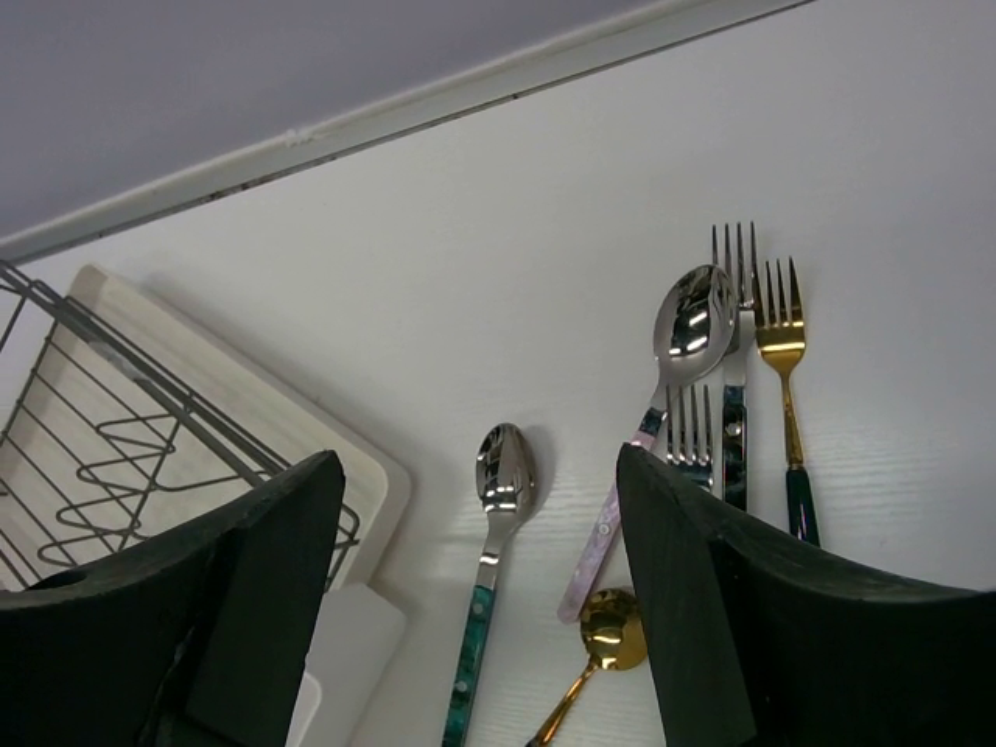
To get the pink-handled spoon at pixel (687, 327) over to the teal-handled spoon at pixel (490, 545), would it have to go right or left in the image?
Left.

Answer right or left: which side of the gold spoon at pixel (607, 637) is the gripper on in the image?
Left.

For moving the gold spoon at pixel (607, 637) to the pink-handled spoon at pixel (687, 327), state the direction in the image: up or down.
Up.

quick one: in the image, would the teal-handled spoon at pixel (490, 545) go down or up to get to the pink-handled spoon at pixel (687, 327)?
Up.

